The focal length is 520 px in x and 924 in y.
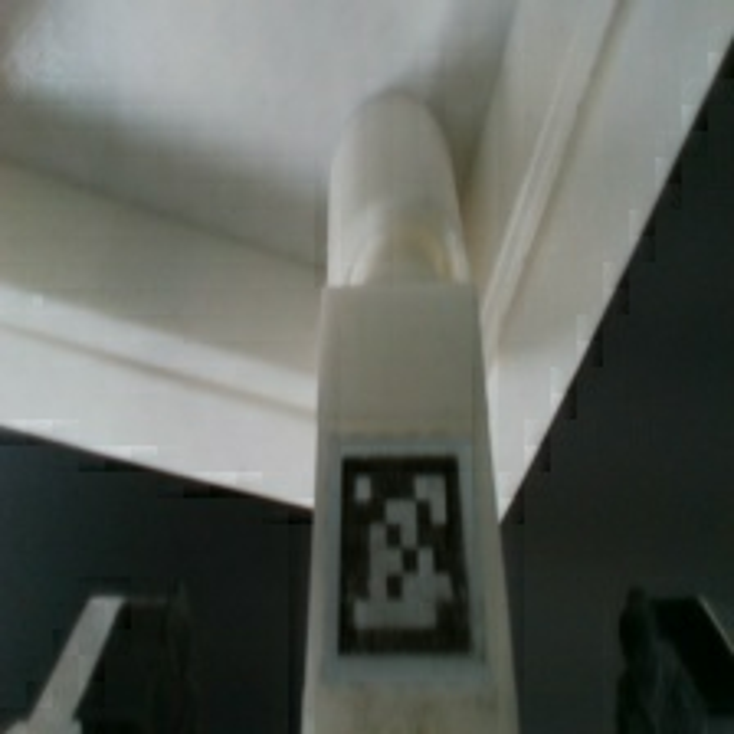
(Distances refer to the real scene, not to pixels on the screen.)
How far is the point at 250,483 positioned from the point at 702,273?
0.451ft

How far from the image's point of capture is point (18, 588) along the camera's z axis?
206 mm

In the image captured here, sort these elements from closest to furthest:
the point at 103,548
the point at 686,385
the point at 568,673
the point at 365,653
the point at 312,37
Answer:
the point at 365,653 → the point at 312,37 → the point at 686,385 → the point at 103,548 → the point at 568,673

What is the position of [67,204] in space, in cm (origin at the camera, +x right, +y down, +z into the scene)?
(-7.6, -2.2, 13.0)

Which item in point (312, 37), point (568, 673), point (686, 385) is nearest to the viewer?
point (312, 37)

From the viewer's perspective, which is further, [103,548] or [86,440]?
[103,548]

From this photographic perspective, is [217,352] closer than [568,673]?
Yes

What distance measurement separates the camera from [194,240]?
138 millimetres

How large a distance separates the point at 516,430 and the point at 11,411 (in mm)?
129

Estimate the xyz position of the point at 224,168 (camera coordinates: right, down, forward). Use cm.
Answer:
(-3.8, -2.8, 13.3)

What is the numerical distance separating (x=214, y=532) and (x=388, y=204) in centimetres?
11.7

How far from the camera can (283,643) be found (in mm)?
230

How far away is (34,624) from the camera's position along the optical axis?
0.216 meters

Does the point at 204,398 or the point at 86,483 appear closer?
the point at 204,398

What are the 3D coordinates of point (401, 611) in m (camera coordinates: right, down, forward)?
(0.005, 0.022, 0.082)

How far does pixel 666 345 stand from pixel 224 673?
196 millimetres

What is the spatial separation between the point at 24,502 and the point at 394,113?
0.513 feet

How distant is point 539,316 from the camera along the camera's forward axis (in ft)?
0.397

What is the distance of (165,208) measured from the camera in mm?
137

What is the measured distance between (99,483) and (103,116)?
8.6 cm

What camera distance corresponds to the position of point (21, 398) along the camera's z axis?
0.129 metres

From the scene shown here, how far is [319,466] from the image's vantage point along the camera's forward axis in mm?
91

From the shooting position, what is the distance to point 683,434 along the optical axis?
0.184 metres
